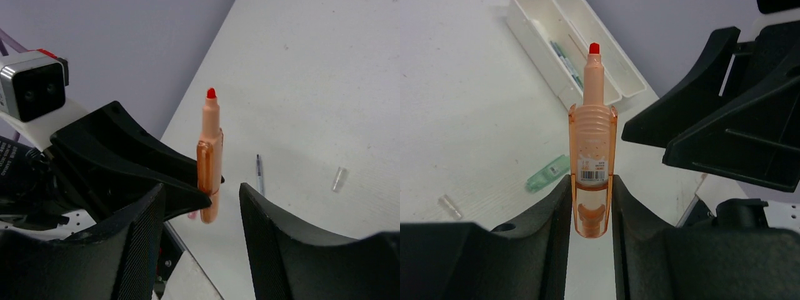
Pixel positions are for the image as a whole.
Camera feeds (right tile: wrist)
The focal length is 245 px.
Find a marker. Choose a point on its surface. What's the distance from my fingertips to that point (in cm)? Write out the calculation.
Where the fingertips would meet: at (590, 192), depth ≈ 14.8 cm
Marker: at (592, 164), depth ≈ 13.2 cm
Ahead = object depth - fingertip depth = 13.2 - 14.8 = -1.6 cm
Right of the fingertips ≈ 0.2 cm
Down from the fingertips ≈ -1.8 cm
Total distance = √(ahead² + right² + down²) = √((-1.6)² + 0.2² + (-1.8)²) = 2.4 cm
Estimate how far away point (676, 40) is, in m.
0.64
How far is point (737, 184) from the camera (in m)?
0.70
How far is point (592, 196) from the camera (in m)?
0.14
